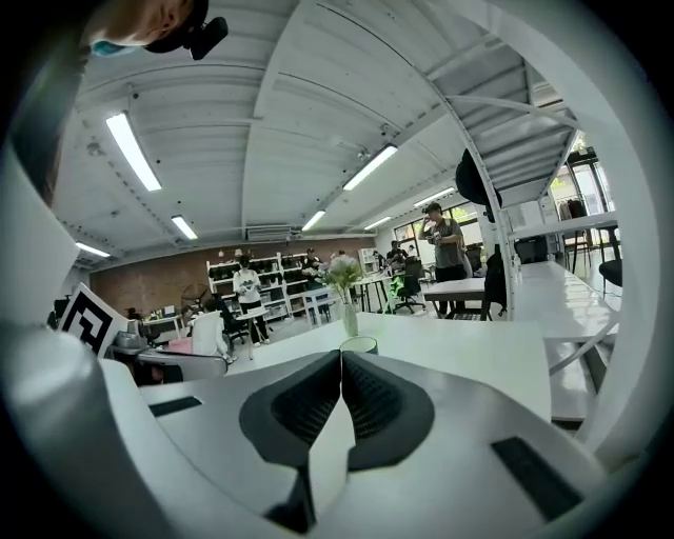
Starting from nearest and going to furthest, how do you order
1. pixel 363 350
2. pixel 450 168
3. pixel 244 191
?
pixel 363 350 < pixel 244 191 < pixel 450 168

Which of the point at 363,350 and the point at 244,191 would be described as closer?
the point at 363,350

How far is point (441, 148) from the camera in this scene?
2.564 m

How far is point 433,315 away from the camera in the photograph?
257.1 cm

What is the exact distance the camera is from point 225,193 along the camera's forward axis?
9.171 ft

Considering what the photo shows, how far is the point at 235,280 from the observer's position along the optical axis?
2.831m

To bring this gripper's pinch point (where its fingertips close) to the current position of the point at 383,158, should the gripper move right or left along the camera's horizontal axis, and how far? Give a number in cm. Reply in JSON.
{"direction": "right", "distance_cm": 76.3}

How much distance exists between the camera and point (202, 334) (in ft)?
3.708

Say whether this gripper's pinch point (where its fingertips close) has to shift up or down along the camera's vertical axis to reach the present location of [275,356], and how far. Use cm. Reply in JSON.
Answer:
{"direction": "down", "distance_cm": 28.1}

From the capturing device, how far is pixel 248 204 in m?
3.504

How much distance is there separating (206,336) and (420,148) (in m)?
4.541

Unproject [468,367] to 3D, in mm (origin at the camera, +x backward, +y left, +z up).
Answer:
(-267, -294, -217)

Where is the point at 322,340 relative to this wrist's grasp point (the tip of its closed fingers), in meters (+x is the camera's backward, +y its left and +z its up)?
(-0.547, 0.058, -0.243)

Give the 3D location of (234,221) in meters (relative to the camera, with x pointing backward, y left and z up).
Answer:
(-4.167, 3.094, 1.506)

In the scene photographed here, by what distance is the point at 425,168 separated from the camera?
3.350 metres

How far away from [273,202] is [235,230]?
1.763 metres

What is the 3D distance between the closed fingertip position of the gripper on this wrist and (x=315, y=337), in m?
0.657

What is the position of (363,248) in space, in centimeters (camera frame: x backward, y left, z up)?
(-607.2, -100.5, 88.6)

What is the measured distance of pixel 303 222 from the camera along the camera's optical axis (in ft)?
18.201

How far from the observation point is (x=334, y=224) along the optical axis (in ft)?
18.197

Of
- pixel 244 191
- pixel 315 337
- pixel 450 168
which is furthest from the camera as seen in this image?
pixel 450 168

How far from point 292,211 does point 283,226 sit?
0.723 m

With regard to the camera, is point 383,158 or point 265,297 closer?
point 383,158

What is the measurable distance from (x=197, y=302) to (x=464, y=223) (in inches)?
341.87

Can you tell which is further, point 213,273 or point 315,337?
point 213,273

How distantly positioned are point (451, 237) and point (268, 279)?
4939 mm

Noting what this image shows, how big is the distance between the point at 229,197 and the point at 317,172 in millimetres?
2059
